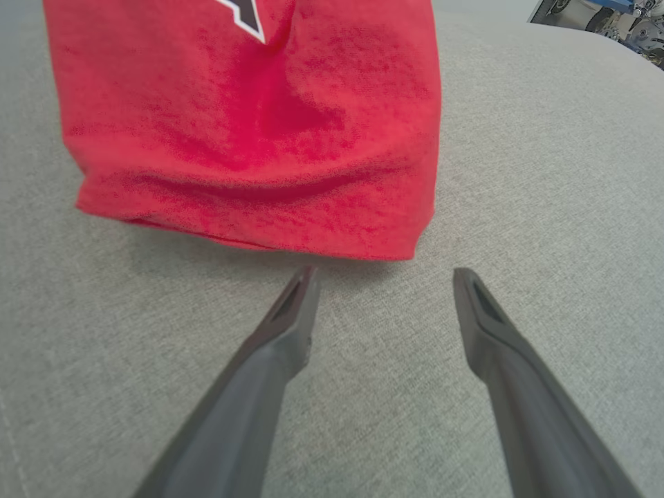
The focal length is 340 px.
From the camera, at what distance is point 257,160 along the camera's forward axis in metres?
0.121

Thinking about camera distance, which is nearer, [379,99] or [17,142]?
[379,99]

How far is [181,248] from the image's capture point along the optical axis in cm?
15.1

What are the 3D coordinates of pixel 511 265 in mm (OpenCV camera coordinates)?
(94, 9, 168)

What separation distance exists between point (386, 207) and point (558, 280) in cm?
11.3

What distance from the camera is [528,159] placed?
229 mm

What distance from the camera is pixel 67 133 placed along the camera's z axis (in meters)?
0.119

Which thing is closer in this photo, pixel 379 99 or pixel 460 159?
pixel 379 99

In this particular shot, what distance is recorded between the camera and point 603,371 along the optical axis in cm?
14.2

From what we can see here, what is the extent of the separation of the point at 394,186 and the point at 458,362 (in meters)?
0.077

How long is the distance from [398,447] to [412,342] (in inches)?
1.52

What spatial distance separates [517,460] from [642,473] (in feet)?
0.402

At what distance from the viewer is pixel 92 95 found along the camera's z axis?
12.1cm

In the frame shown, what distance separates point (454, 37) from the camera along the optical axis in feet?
1.147

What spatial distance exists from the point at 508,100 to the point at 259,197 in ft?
0.866

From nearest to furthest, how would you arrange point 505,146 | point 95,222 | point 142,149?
point 142,149, point 95,222, point 505,146

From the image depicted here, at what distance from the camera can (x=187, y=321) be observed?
0.445ft

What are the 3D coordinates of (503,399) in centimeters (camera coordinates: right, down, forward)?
(3.6, 3.2, 6.8)

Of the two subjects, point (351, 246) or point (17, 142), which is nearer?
point (351, 246)

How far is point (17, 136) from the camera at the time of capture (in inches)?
7.37

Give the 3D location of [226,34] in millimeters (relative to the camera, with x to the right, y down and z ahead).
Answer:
(-36, -74, 120)

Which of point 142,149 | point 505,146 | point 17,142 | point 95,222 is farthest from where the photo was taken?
point 505,146

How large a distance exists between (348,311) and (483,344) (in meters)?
0.069
